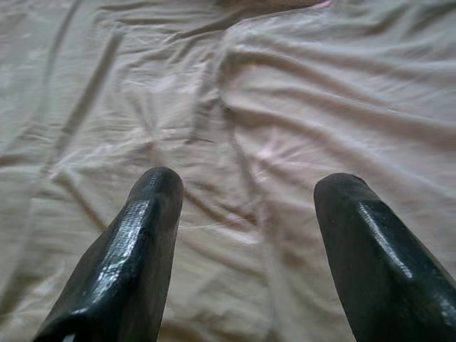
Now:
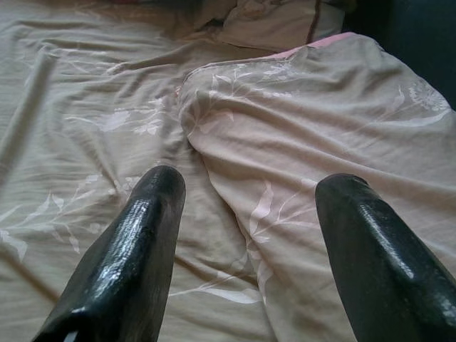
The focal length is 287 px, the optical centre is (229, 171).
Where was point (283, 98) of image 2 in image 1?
[308, 46]
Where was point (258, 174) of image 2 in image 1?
[268, 119]
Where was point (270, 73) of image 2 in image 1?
[303, 23]
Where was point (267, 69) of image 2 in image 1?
[301, 19]
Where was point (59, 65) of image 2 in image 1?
[125, 39]
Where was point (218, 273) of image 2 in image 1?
[228, 214]
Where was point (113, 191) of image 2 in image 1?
[151, 139]
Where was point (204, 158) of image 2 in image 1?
[234, 113]
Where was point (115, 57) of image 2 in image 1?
[170, 28]
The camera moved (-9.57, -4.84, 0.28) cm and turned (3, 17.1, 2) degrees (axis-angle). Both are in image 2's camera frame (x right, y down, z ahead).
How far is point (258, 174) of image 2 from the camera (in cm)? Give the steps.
In image 1: (268, 119)
Lens distortion: small
Corrected for the turn = (268, 119) rotated by (-3, -17.1, -2) degrees = (180, 134)
Shift in x = 180 − 258 = -78 px
Pixels from centre = 180 − 229 = -49 px
Depth = (focal length × move right − pixels from centre × move ahead) / shift = (287 × (-9.57) − (-49) × 0.28) / (-78) = (-2746.59 − (-13.72)) / (-78) = -2732.87 / (-78) = 35.0 cm
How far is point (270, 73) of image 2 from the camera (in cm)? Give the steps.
In image 1: (303, 23)
Lens distortion: small
Corrected for the turn = (303, 23) rotated by (-3, -17.1, -2) degrees = (210, 44)
Shift in x = 210 − 270 = -60 px
Pixels from centre = 210 − 229 = -19 px
Depth = (focal length × move right − pixels from centre × move ahead) / shift = (287 × (-9.57) − (-19) × 0.28) / (-60) = (-2746.59 − (-5.32)) / (-60) = -2741.27 / (-60) = 45.7 cm
